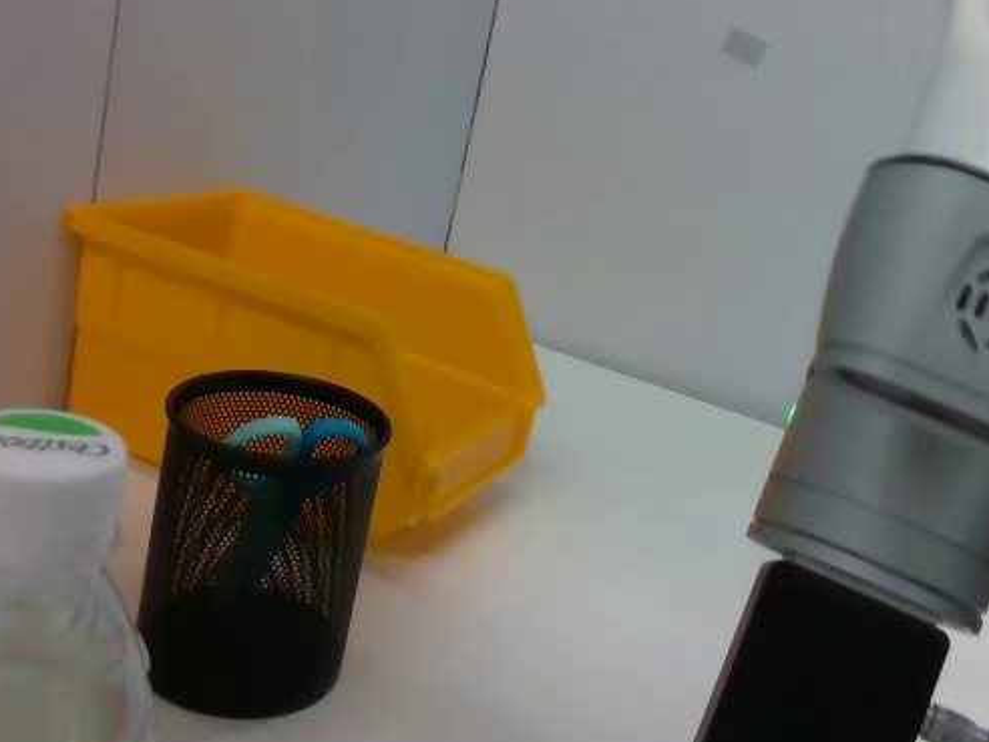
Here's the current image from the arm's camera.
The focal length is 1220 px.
The black pen holder: how long? A rough figure will do.

Around 13cm

Tell me how wide the black pen holder is. A rough figure will do.

Around 8cm

What is the distance between the camera and the bin? A rough figure will do.

Around 56cm

